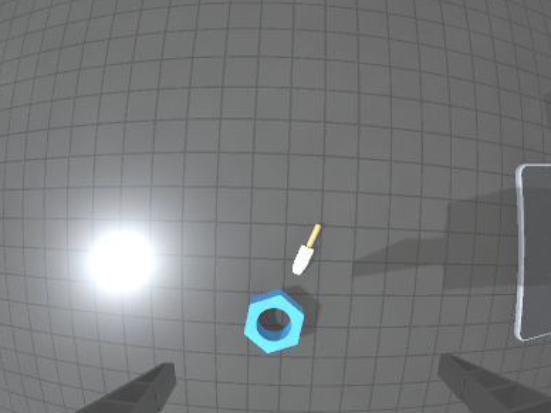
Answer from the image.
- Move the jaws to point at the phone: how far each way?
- right 8.8 inches / up 1.2 inches
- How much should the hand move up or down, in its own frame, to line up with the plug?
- up 1.1 inches
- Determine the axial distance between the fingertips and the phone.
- approx. 5.0 inches
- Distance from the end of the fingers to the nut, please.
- approx. 4.9 inches
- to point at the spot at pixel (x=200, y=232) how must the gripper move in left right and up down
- left 2.8 inches / up 1.7 inches
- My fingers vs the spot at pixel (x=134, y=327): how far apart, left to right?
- left 5.1 inches
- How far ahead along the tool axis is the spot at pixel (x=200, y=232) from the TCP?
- approx. 5.3 inches
